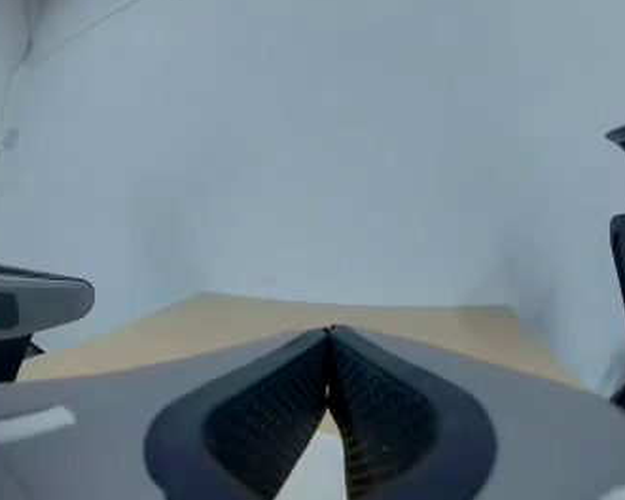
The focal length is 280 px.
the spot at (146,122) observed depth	42 inches
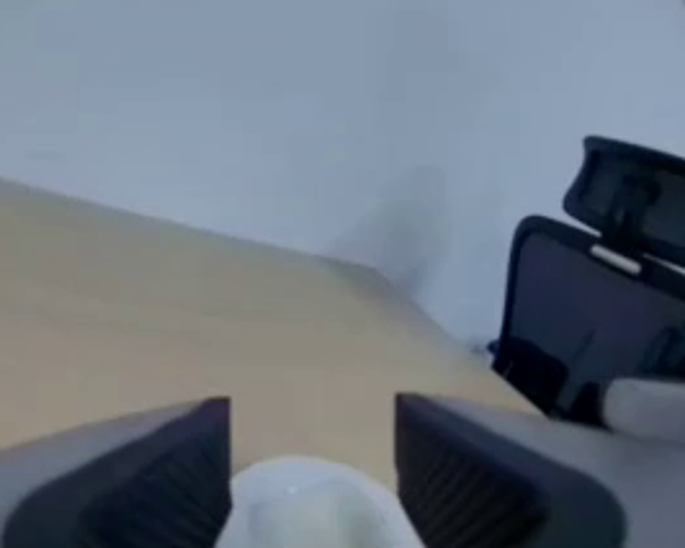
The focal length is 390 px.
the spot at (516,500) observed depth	3 inches
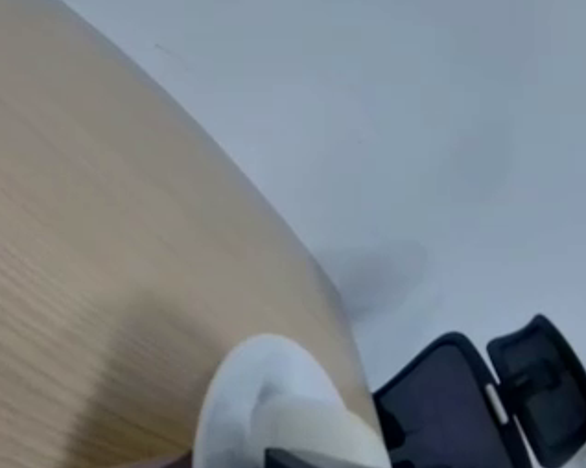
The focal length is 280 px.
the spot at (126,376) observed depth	4 inches
